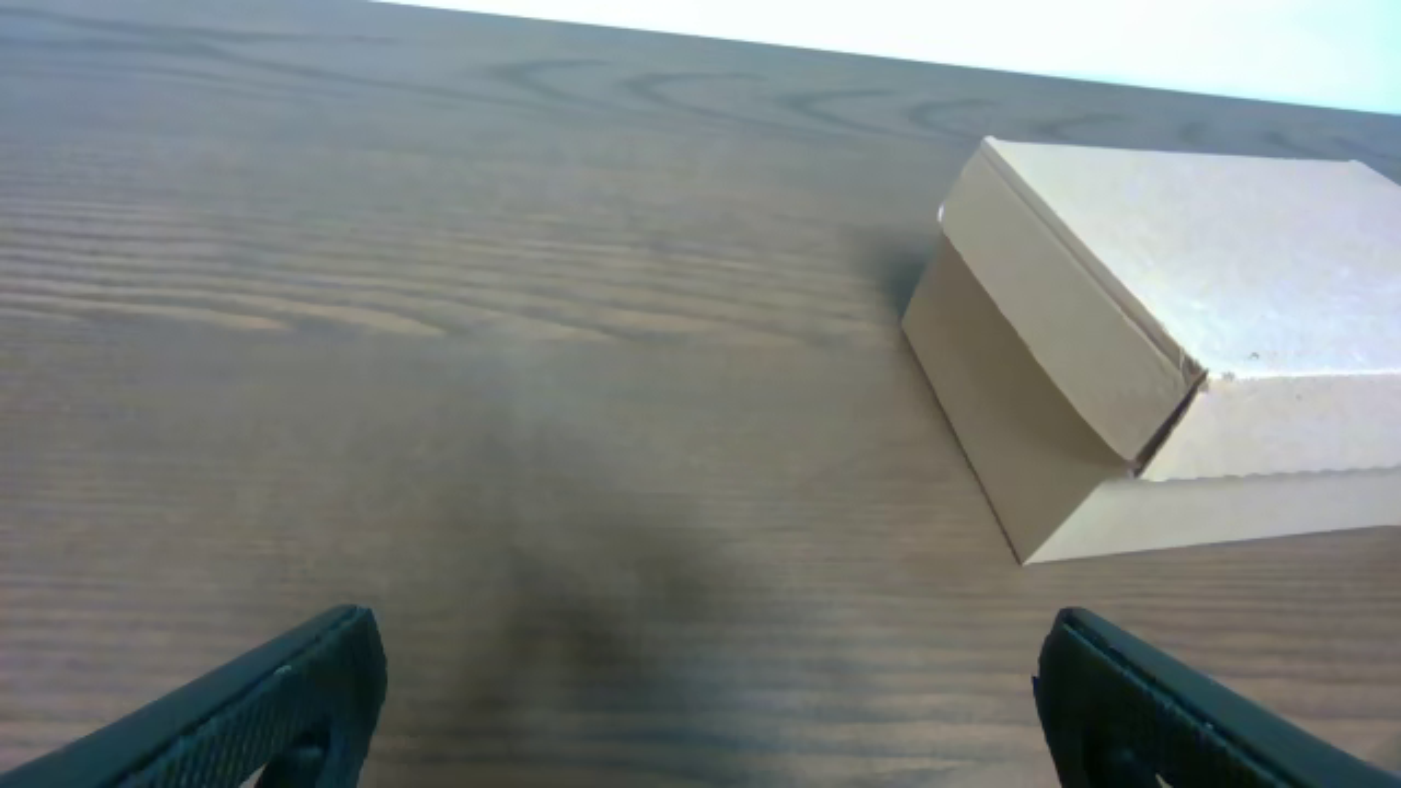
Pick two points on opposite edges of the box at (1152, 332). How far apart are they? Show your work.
Physical span ≈ 15.8 cm
Edge pixels: (1152, 152), (1152, 548)
Apparent span = 548 - 152 = 396 px
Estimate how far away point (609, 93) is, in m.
0.471
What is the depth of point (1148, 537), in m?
0.268
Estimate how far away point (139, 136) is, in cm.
36.7
